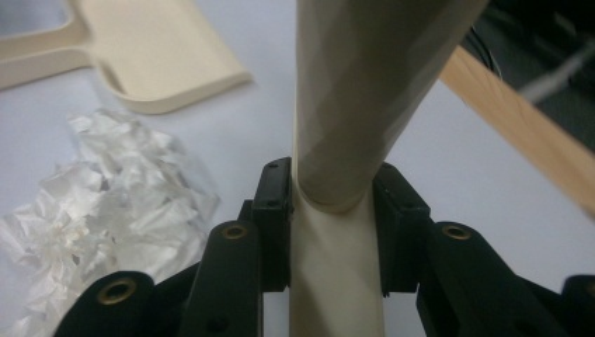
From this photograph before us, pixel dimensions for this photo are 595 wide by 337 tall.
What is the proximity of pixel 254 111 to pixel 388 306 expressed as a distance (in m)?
0.17

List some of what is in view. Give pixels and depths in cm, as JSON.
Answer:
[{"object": "brush", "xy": [358, 106], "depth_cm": 4.9}]

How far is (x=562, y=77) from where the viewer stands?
131.0cm

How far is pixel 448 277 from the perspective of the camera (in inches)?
2.33

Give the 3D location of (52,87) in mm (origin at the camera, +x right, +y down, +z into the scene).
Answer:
(-184, -60, 227)

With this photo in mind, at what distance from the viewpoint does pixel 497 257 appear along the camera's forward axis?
0.204ft

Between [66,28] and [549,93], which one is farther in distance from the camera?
[549,93]

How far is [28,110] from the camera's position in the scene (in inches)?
8.49

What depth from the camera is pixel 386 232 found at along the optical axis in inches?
3.19

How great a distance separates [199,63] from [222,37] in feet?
0.14

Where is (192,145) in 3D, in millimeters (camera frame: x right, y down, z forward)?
(-76, -17, 222)

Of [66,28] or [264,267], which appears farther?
[66,28]

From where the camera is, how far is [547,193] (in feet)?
0.83

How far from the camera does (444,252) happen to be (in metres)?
0.06

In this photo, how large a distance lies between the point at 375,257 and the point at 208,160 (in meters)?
0.16

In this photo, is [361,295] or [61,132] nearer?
[361,295]

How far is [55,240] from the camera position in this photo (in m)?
0.17

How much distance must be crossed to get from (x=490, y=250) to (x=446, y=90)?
26.9 centimetres
